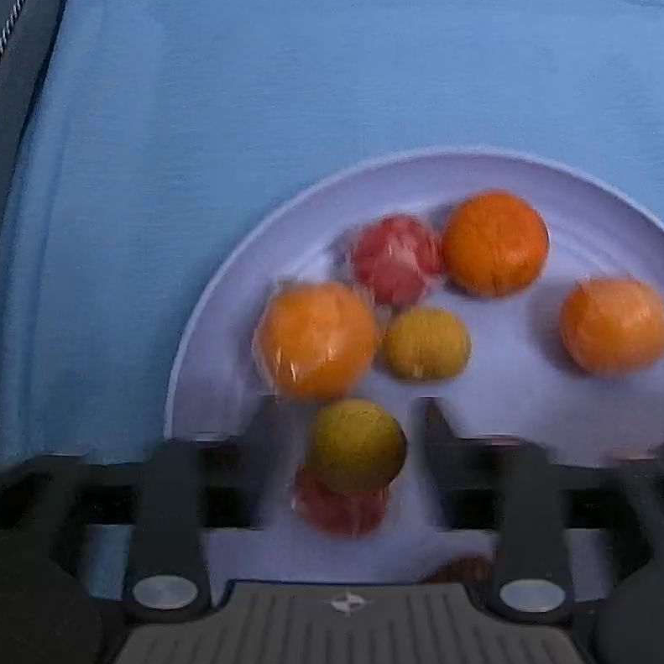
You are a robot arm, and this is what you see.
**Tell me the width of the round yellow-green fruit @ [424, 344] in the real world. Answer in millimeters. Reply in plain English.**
29 millimetres

